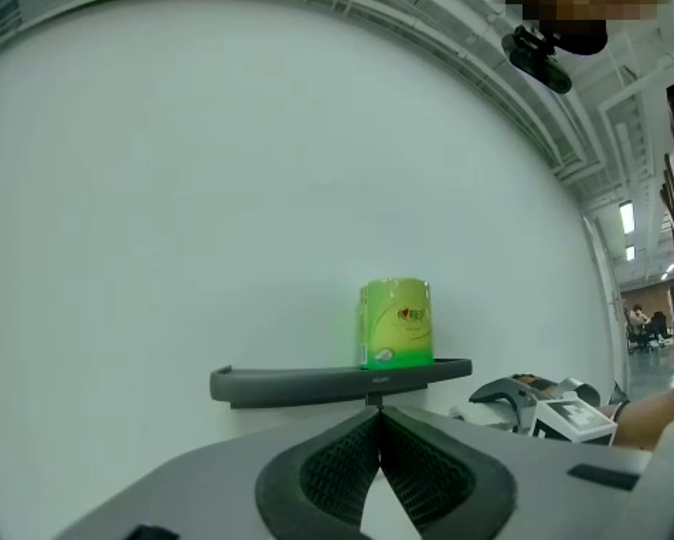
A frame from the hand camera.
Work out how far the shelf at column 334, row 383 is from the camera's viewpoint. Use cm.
About 16.2 cm.
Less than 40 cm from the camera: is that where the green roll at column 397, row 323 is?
Yes.
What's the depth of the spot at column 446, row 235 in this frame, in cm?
41.3 cm from the camera.
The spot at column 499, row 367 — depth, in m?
Roughly 0.350 m from the viewpoint.
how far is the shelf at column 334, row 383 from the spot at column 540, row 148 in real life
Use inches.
Close to 96.7 in.
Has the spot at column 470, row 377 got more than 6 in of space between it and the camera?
Yes.
